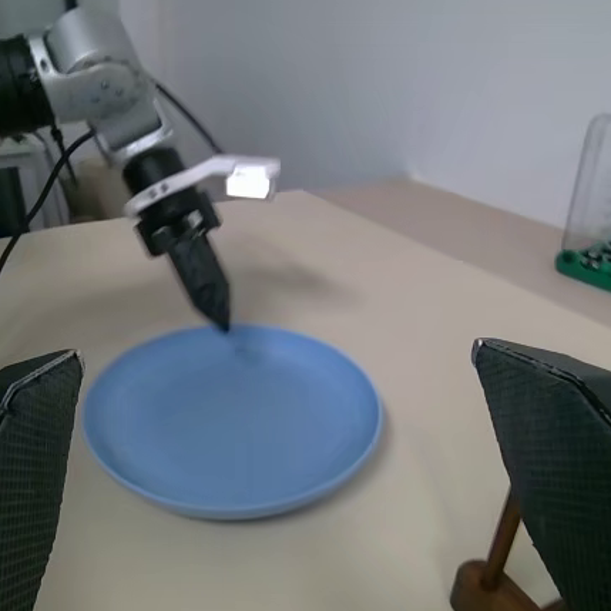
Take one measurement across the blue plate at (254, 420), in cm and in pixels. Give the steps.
Actual size ≈ 18.1 cm
Edge pixels: (85, 434), (382, 411)
Apparent size = sqrt((382 - 85)^2 + (434 - 411)^2) = 298 px
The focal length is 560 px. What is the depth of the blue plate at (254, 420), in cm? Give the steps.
Depth = focal length * actual size / apparent size = 560 * 18.1 / 298 = 34.0 cm
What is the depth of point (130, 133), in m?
0.40
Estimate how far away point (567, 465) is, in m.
0.07
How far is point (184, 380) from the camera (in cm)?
40.6
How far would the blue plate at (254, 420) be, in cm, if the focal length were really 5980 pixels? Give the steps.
Depth = focal length * actual size / apparent size = 5980 * 18.1 / 298 = 363.2 cm
